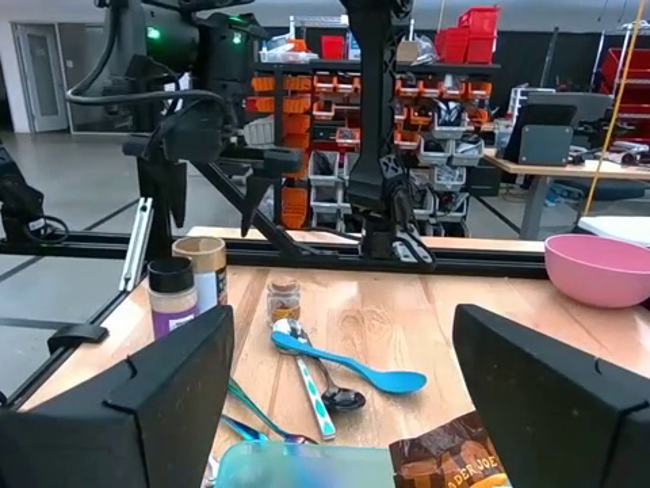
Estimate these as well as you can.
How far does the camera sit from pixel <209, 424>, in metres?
0.086 metres

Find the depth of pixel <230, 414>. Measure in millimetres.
393 millimetres

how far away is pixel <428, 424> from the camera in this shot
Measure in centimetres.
39.7 centimetres

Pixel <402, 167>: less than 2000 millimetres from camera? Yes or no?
yes

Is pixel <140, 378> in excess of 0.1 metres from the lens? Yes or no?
no

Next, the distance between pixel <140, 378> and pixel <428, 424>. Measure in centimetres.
38.0 centimetres

